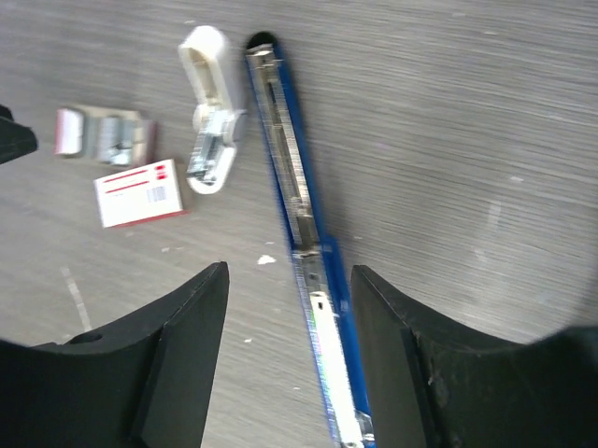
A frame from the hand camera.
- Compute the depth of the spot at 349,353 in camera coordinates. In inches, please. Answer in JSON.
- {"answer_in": 9.4}
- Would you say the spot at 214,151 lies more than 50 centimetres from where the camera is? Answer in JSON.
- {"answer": false}
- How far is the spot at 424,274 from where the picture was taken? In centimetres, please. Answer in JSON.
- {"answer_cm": 24.0}
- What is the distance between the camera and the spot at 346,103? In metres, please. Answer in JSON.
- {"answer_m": 0.245}
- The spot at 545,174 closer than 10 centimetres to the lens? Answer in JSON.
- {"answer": false}
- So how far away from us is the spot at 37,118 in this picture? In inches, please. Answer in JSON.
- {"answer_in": 12.1}
